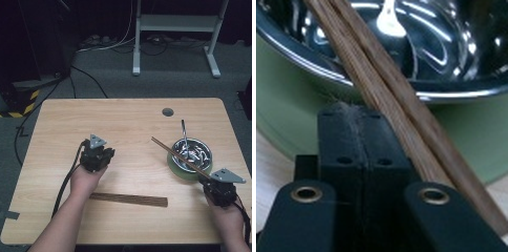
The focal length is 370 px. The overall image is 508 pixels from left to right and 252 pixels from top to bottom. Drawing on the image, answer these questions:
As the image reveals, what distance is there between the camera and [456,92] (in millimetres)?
108

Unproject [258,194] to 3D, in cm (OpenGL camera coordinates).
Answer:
(-4.8, -2.7, -13.9)

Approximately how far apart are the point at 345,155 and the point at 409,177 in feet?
0.047

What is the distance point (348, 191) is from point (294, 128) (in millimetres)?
84

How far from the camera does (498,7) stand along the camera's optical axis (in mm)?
186

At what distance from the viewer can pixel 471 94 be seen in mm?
119

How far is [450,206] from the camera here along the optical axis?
0.071 m

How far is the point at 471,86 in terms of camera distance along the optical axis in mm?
120

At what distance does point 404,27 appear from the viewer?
19.5 cm

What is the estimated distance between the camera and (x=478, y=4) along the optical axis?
19.3 cm

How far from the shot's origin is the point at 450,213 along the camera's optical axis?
0.228 ft

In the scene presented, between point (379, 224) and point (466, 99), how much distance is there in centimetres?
5.2

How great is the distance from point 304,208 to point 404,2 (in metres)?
0.159

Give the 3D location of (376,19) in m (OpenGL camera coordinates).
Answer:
(-0.004, 0.052, -0.184)

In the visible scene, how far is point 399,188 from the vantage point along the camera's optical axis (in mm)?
78

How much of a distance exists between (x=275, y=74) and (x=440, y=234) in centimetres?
13.0

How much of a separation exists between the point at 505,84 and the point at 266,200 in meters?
0.094

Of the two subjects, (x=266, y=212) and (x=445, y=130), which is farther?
(x=445, y=130)

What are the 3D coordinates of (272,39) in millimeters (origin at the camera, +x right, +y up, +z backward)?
(-36, 28, -118)
